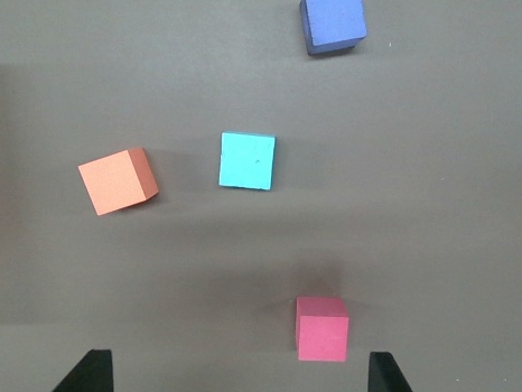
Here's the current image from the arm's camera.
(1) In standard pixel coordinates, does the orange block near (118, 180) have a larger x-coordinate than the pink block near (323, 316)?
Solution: no
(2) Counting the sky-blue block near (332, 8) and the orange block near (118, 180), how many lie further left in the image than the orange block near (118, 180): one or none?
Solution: none
